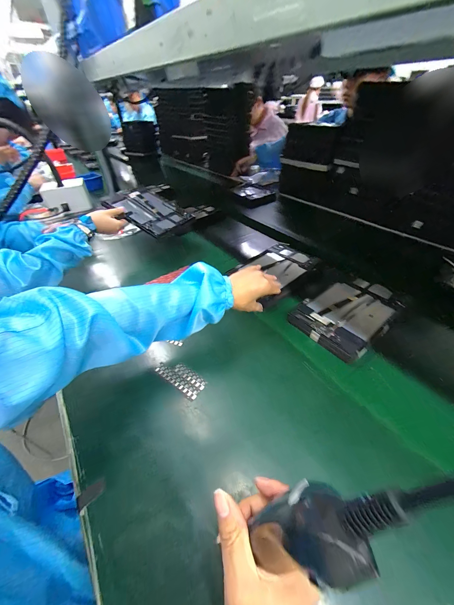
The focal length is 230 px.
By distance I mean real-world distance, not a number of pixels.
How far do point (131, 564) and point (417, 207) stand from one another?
107.0 centimetres

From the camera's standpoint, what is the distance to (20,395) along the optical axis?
227 mm

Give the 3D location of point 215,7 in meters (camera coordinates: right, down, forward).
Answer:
(-0.014, -0.352, 0.284)

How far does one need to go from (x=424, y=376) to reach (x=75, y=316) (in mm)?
667

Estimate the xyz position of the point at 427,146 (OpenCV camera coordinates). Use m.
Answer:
(0.594, -0.461, 0.694)

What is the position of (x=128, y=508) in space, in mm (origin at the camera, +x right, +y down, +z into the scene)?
(-123, 259, 285)

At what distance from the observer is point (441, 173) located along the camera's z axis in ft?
2.272

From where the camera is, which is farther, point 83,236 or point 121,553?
point 83,236

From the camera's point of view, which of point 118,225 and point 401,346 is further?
point 118,225

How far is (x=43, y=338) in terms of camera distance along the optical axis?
25.2 centimetres

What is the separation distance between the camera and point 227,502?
17.9cm

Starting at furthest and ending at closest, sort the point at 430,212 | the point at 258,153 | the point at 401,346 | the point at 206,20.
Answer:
the point at 258,153, the point at 430,212, the point at 401,346, the point at 206,20

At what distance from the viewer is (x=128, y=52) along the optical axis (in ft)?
1.540

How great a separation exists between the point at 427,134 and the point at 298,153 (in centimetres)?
45.8

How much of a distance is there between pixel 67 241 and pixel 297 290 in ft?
1.846

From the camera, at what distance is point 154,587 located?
0.238 metres

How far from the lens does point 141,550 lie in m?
0.259

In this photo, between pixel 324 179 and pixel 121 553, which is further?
pixel 324 179

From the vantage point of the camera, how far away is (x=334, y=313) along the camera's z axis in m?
0.479

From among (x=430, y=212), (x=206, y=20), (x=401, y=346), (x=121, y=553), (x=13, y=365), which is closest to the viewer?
(x=13, y=365)

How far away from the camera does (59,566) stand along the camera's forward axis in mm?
266

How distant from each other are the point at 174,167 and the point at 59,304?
5.912 feet

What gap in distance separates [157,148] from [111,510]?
2168mm
